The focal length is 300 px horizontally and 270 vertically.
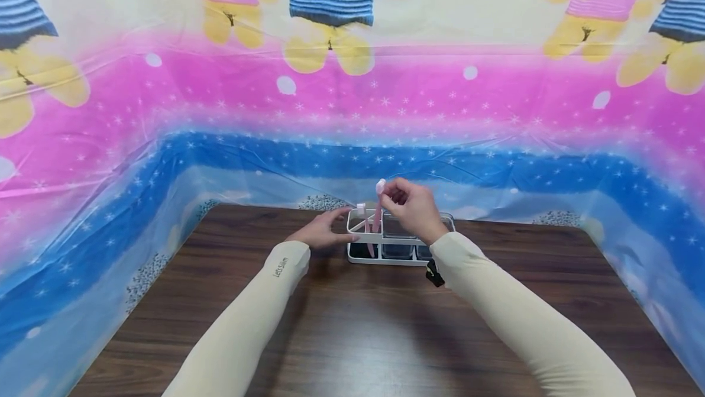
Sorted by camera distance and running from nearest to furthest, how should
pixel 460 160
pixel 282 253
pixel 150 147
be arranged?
pixel 282 253
pixel 150 147
pixel 460 160

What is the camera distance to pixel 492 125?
2.052ft

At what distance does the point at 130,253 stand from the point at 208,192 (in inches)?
11.20

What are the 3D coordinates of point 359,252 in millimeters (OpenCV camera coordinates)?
(17, 136, 672)

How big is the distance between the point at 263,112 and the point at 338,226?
1.058 feet

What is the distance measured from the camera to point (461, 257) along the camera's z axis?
391mm

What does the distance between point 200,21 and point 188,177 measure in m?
0.391

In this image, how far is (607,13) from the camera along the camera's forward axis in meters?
0.478

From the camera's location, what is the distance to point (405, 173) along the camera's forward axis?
2.366 feet

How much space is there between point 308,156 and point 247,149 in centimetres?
14.8

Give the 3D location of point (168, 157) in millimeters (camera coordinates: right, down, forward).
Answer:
(-404, -101, 673)

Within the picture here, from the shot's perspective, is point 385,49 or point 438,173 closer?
point 385,49

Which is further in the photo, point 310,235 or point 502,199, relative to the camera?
point 502,199

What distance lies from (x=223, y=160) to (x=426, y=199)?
533 mm

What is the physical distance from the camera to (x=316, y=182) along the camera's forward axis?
746 millimetres

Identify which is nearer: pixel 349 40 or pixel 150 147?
pixel 349 40

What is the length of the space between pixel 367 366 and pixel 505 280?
0.293 metres

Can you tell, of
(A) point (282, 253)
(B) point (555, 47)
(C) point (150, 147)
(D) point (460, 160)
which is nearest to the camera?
(A) point (282, 253)

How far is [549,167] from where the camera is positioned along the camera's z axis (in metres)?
0.656

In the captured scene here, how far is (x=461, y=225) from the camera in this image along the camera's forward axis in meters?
0.778

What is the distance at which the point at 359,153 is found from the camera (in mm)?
684

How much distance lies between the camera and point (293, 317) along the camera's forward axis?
560mm

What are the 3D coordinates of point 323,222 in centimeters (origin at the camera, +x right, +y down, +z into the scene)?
(-5.5, 5.2, 58.3)
